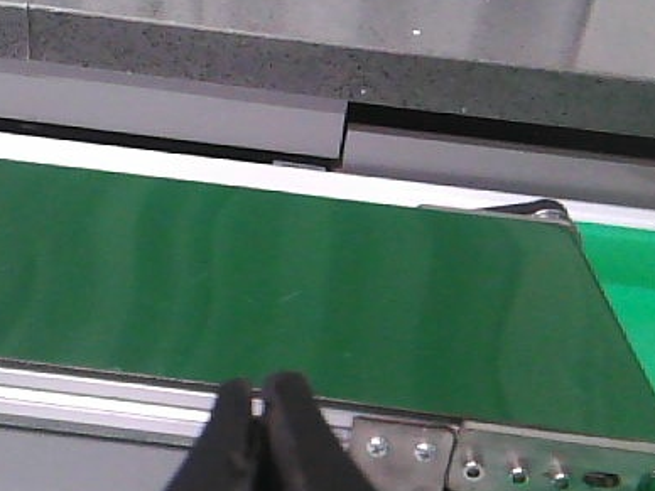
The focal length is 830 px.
### From where this photo was taken, how far away is the spot at (259,75)?
56.0 centimeters.

### Roughly how far is the spot at (330,373) from the metal end bracket at (564,471) in the actual scene?
8.2 centimeters.

### Give the depth of the metal end bracket at (564,471) relative to the camera.
28.5 centimeters.

